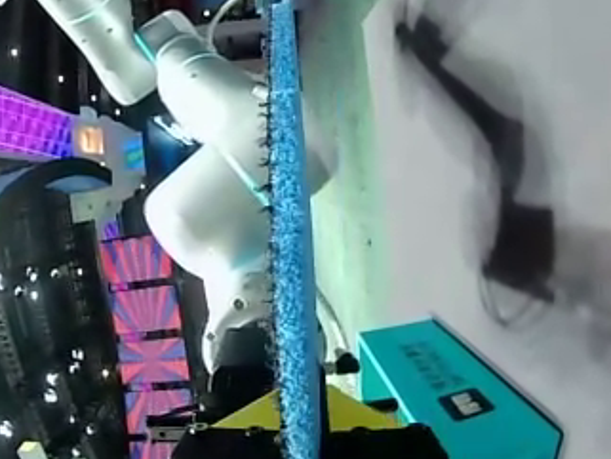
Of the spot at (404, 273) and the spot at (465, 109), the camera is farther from the spot at (404, 273).
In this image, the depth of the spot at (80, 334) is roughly 18.8 ft.
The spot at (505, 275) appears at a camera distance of 1.4 ft.
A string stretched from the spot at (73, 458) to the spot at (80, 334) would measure 6.8 ft.
